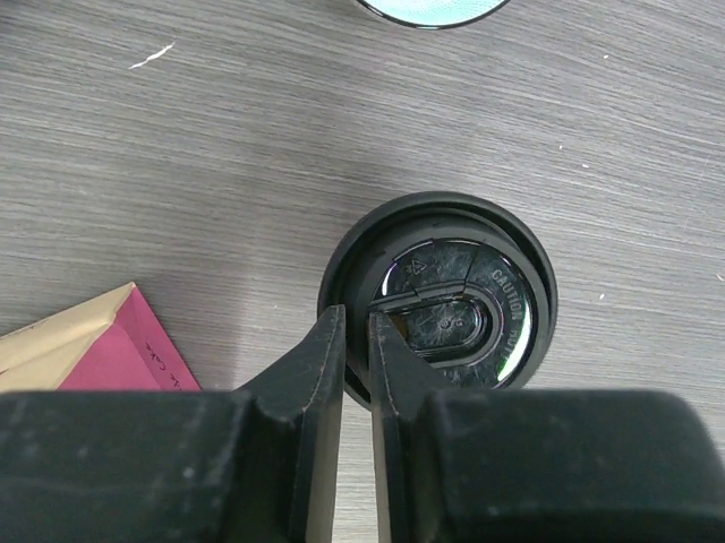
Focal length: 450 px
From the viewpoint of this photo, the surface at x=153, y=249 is 0.244m away.
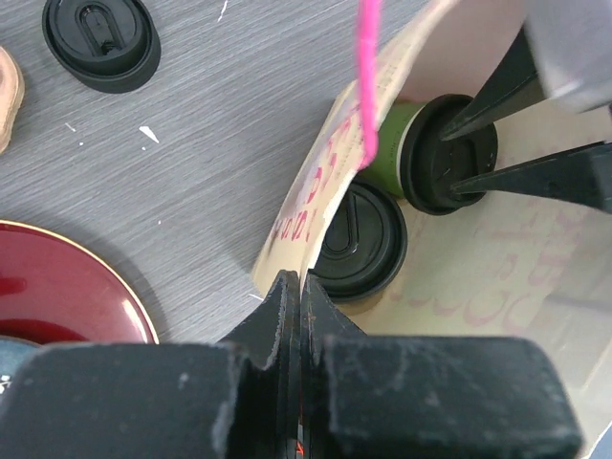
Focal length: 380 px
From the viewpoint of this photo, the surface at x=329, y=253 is 0.250m away.
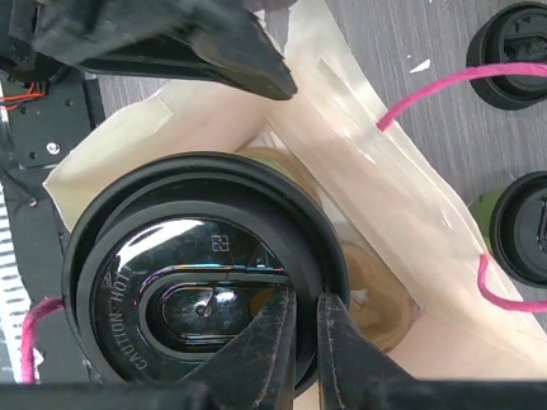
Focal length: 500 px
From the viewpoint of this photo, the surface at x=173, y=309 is 0.151m away.
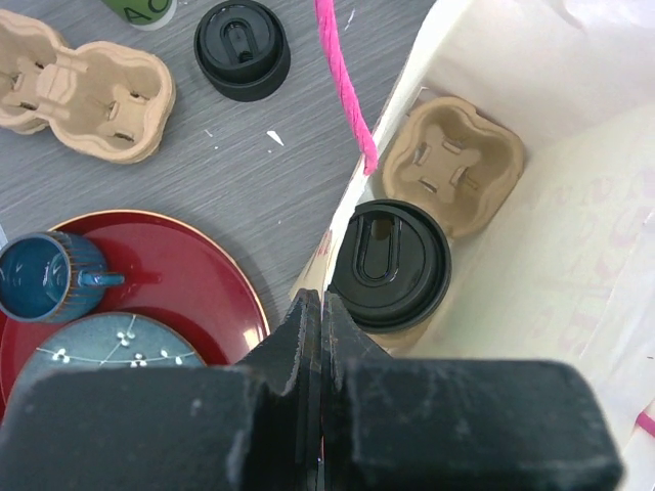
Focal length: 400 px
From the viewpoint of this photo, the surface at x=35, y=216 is 0.419m away.
